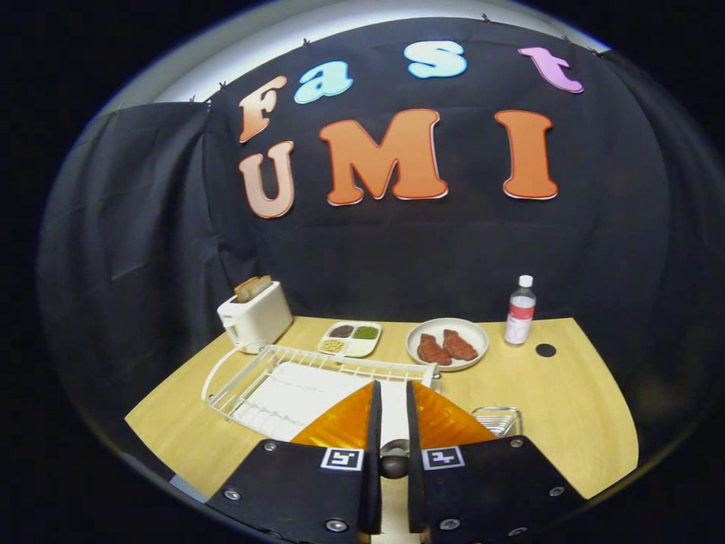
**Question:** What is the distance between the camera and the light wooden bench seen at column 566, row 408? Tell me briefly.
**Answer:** Its depth is about 25.8 centimeters.

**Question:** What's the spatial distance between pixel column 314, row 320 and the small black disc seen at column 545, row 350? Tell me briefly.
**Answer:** Looks like 65.9 centimeters.

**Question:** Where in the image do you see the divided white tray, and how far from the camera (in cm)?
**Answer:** column 350, row 339, 61.6 centimeters

